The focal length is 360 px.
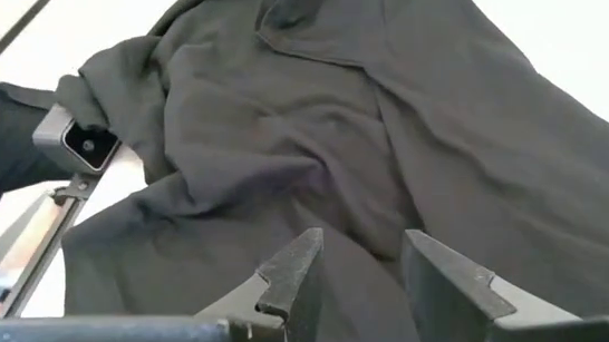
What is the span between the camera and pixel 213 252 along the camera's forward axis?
25.9 cm

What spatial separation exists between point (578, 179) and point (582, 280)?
0.244 ft

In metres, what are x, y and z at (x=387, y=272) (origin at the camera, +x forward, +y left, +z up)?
(0.239, -0.056, -0.069)

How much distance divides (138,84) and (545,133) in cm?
35.2

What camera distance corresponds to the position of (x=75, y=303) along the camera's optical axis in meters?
0.246

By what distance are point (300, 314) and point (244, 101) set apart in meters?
0.255

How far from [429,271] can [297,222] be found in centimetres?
18.6

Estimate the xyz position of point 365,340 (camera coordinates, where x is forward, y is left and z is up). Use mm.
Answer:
(216, -38, -104)

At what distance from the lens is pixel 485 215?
0.814 feet

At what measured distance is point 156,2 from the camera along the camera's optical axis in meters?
0.472

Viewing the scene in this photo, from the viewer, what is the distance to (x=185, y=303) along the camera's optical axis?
0.240 metres

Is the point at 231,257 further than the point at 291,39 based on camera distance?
No

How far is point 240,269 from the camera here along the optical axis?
250 mm

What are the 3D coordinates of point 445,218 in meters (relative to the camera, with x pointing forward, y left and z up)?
(0.248, -0.100, -0.034)

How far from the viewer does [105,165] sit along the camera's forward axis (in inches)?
12.20

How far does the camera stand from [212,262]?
0.838ft

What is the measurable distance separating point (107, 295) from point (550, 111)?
35.9cm

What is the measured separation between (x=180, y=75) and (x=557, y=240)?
0.324 meters

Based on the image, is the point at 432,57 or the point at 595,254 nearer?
the point at 595,254

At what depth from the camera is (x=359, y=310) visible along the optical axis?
0.743 ft
